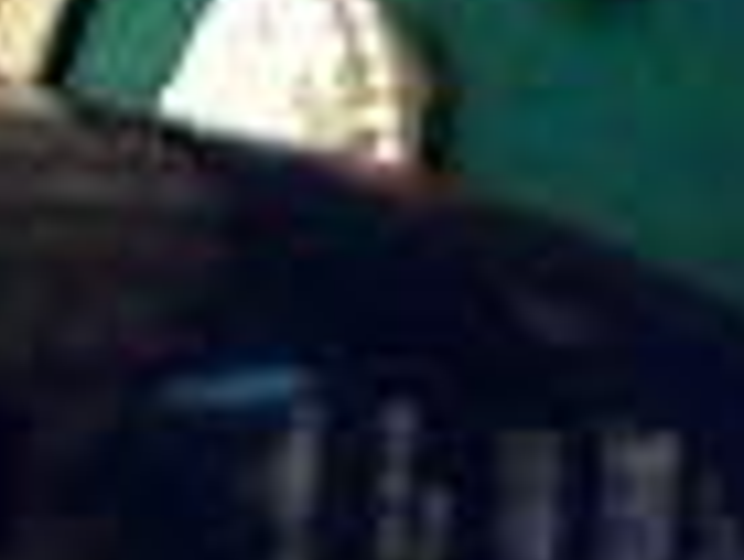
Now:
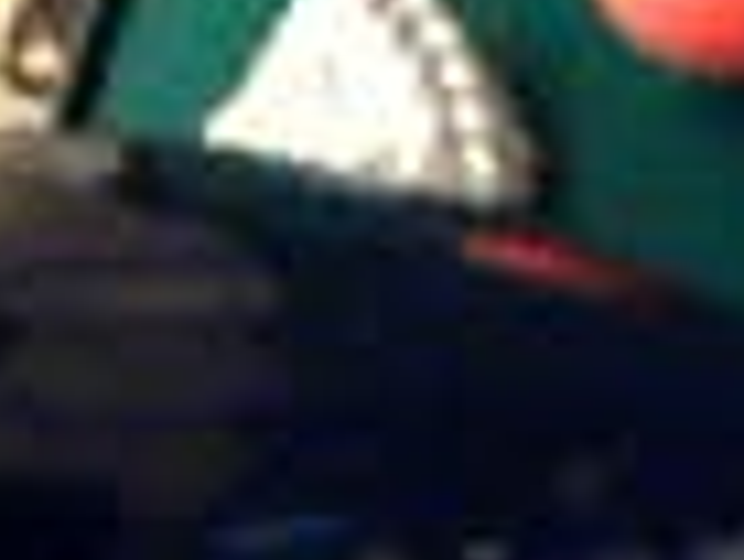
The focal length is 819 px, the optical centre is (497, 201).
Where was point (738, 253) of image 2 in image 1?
[599, 111]
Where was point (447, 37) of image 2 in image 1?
out of view
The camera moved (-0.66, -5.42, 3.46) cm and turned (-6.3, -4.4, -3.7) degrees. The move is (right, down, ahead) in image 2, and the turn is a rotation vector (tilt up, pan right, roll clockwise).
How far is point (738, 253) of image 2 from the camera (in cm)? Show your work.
Match in image 1: (599, 111)
Lens distortion: small
With the camera's turn undone = (599, 111) rotated by (6.3, 4.4, 3.7) degrees = (675, 26)
Disparity in y = 26 − 253 = -227 px
Pixels from centre = 26 − 201 = -175 px
Depth = (focal length × move down − pixels from centre × move ahead) / disparity = (819 × (-5.42) − (-175) × 3.46) / (-227) = (-4438.98 − (-605.5)) / (-227) = -3833.48 / (-227) = 16.9 cm
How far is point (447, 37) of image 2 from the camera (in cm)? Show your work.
Match in image 1: out of view, so can't triangulate
Estimated depth ≈ 20.6 cm
